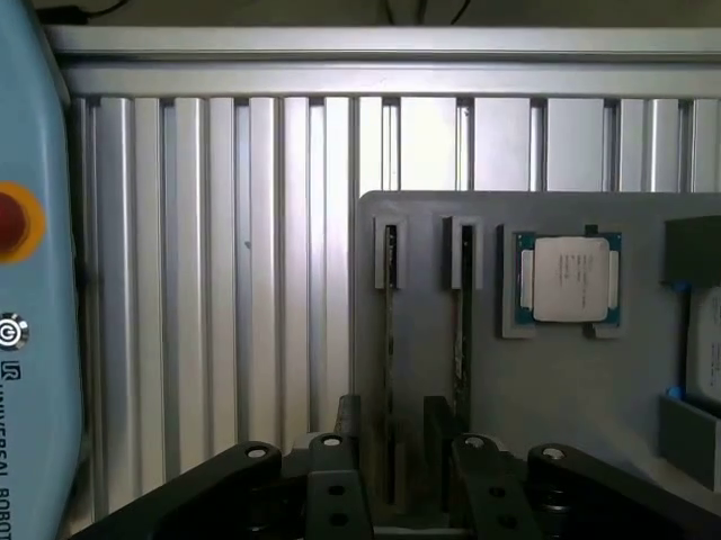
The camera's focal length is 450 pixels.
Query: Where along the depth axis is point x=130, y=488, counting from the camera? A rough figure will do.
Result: 10 in.
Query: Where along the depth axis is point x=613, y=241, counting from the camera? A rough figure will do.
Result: 9 in.
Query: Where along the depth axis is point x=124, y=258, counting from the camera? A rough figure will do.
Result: 9 in.
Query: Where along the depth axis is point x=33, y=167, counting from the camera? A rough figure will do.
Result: 8 in.
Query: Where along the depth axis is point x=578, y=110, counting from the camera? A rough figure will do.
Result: 9 in.
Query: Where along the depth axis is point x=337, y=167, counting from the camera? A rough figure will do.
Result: 9 in.
